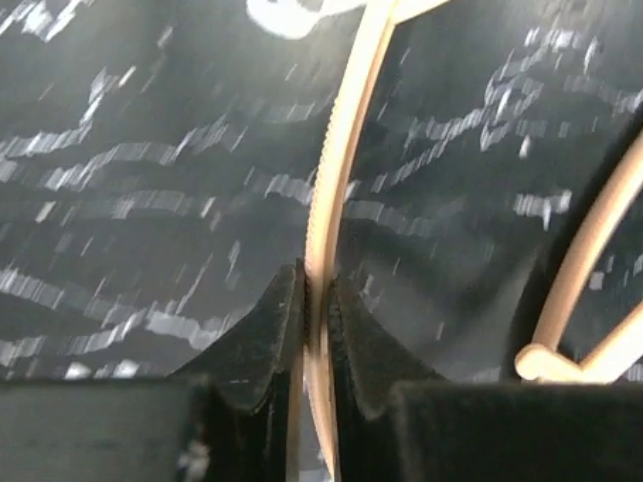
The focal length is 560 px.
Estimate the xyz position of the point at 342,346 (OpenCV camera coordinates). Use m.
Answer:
(0.004, 0.018, 0.096)

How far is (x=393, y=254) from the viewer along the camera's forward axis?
0.18m

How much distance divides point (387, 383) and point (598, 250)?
11.1cm

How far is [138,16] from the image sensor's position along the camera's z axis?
16.1 cm

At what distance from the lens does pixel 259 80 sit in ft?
0.54

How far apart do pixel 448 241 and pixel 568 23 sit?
2.81 inches

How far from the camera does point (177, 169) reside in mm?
179

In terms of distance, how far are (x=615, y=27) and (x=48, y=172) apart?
0.18 meters

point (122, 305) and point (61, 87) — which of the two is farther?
point (122, 305)

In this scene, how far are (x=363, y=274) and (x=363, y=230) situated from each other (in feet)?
0.05

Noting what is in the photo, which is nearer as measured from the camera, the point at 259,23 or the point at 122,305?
the point at 259,23

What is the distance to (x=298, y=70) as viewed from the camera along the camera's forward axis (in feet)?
0.53

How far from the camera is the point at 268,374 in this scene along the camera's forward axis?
81 millimetres

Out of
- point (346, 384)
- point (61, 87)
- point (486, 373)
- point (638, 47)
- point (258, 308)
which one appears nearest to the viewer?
point (346, 384)

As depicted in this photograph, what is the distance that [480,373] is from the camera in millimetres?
195

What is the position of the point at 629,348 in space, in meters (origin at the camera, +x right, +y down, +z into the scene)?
(0.086, 0.030, 0.155)

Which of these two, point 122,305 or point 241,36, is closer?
point 241,36

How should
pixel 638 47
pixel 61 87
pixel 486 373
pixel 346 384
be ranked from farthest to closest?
1. pixel 486 373
2. pixel 61 87
3. pixel 638 47
4. pixel 346 384

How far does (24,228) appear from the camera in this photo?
0.20m

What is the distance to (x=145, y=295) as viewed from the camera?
0.656 ft

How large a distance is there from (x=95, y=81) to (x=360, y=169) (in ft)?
0.28

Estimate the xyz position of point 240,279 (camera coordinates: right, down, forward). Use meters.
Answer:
(-0.028, 0.013, 0.192)

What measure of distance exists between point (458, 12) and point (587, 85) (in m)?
0.04
